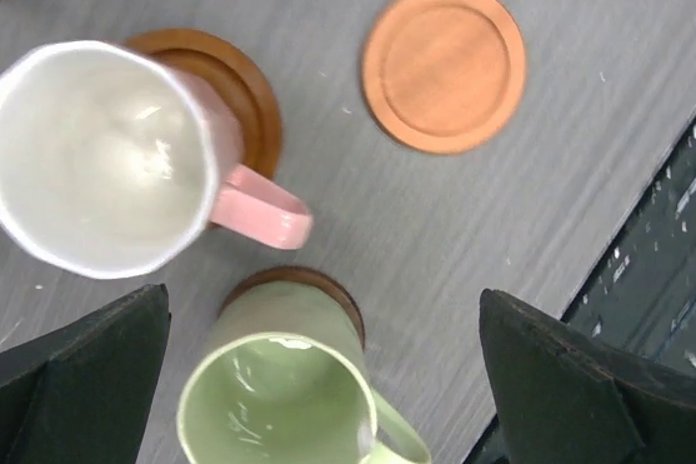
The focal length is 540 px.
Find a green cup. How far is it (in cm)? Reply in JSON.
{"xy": [281, 413], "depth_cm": 31.0}
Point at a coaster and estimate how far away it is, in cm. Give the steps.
Position in the image: (442, 73)
Edges: (362, 68), (525, 68)
Size in pixels = 525 - 362 = 163 px
Physical size ≈ 8.8 cm
Depth = focal length × physical size / size in pixels = 540 × 8.8 / 163 = 29.2 cm
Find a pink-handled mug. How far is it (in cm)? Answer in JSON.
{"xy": [108, 140], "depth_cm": 27.3}
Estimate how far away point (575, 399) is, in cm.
9.1
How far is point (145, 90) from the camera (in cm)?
26.6
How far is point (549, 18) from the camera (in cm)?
29.3
